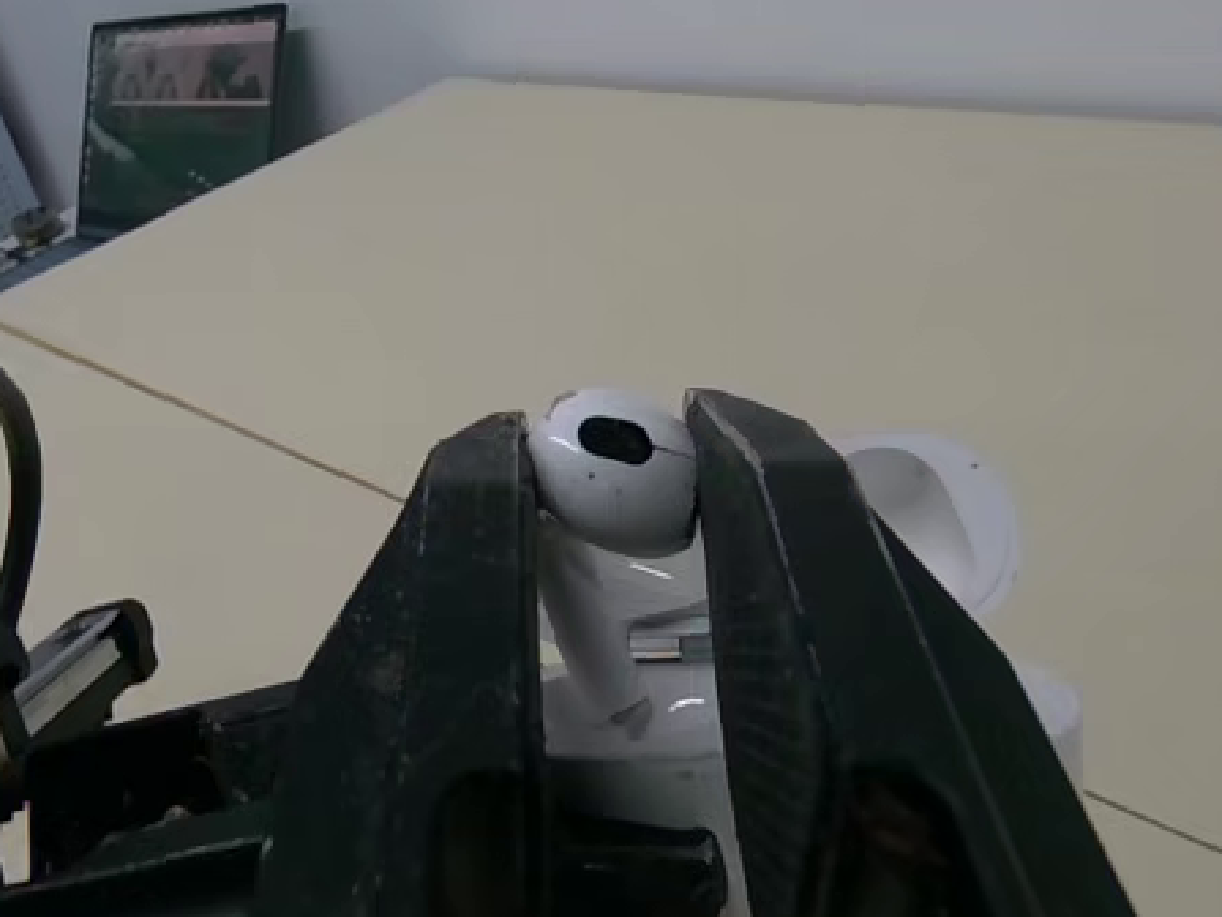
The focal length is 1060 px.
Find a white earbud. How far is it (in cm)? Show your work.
Location: (615, 465)
Edge pixels: (612, 391), (612, 719)
Apparent size = 719 - 391 = 328 px
Real size: about 3.0 cm
Distance = focal length * real size / apparent size = 1060 * 3.0 / 328 = 9.7 cm
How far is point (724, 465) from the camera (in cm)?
8.5
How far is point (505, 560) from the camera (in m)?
0.07
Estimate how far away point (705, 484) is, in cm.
9.0
